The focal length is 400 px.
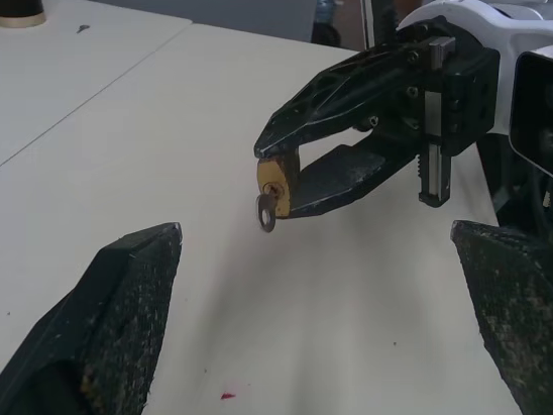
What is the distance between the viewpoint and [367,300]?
0.24 meters

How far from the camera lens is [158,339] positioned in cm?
8.7

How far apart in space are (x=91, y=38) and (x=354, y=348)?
1.589 ft

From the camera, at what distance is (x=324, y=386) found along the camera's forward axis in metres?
0.20

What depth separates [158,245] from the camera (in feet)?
0.29

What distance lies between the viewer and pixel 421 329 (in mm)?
228

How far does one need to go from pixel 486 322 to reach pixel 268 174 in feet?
0.25

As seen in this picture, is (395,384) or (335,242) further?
(335,242)

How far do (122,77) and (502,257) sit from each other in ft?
1.42

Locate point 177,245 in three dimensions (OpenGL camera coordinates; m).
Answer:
(-0.026, -0.010, -0.104)

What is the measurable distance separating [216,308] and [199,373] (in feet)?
0.12

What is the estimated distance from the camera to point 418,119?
0.16m

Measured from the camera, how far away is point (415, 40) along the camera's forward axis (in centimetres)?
15.7

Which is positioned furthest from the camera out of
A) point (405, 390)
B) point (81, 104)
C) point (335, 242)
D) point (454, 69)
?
point (81, 104)

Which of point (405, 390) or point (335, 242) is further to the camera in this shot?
point (335, 242)

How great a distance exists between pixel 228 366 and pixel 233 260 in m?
0.07

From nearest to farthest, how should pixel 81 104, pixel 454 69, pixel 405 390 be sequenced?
pixel 454 69
pixel 405 390
pixel 81 104

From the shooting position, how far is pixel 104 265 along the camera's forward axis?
7.2 centimetres

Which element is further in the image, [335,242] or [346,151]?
[335,242]

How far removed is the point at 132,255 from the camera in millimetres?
74

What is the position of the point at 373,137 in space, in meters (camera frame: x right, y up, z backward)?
(0.042, 0.030, -0.170)

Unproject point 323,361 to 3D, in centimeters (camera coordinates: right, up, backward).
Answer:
(2.5, -8.1, -21.0)

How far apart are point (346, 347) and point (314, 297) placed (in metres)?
0.04
